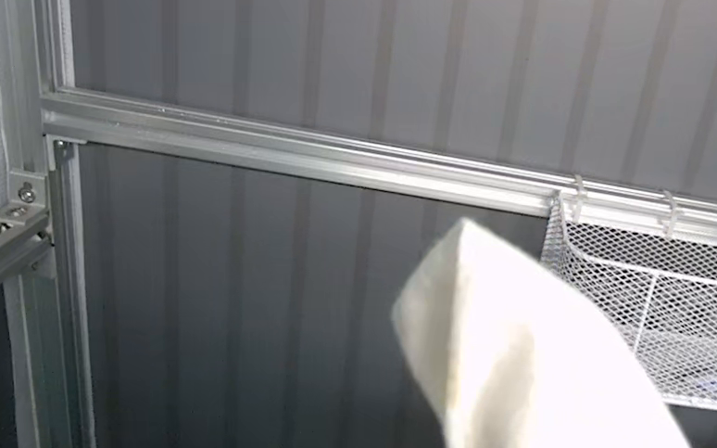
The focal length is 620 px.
How far into the scene is the point at x=426, y=45, counting from the camera, in millimeters?
510 mm
Please determine how far apart the point at x=277, y=144 and the point at x=490, y=143 are. Use millimeters.
180 mm
Please report the distance between the lens and the point at x=277, y=144. Use millimeters.
552 mm
Tell me how far into the scene the point at x=343, y=429 sits, measured from the camera. Use millimeters.
677 mm
What distance is the point at x=462, y=126 from the camera at, in millimeters?
531 mm
Is the point at x=221, y=35 out past 1000 mm from the camera?
No
Does the point at x=534, y=126 lie beyond 240 mm of the camera?
Yes
